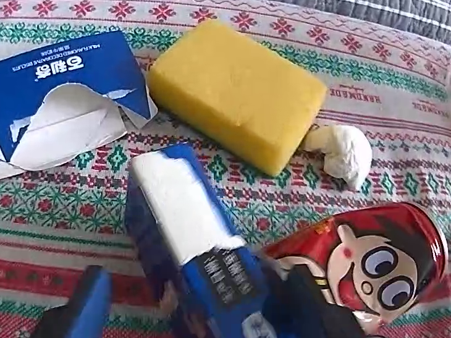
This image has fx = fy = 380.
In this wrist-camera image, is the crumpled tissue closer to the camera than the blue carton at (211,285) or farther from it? farther
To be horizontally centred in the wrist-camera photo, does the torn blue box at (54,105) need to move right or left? right
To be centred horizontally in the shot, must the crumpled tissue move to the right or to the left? left
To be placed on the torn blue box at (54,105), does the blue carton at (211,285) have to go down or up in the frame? up
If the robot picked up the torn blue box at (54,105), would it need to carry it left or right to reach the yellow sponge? right
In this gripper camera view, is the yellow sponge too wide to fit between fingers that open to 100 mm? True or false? false
